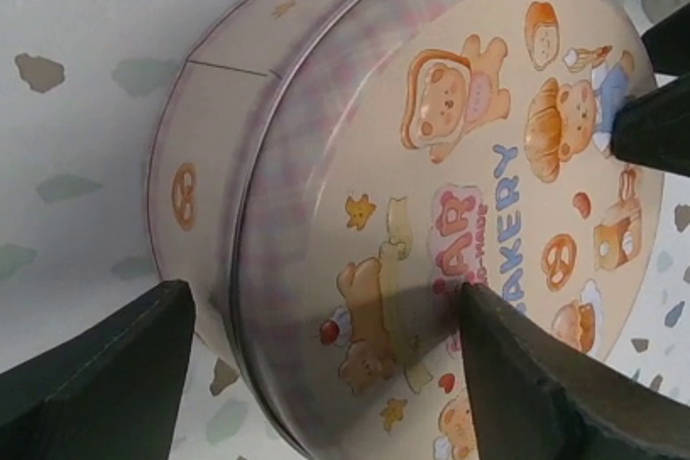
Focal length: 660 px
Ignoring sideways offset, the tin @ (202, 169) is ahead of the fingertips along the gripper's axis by 0.016 metres.
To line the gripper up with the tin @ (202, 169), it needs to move 0.025 metres left.
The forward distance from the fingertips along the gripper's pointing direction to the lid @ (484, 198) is 0.014 metres.
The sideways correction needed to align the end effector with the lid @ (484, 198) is 0.036 metres right.
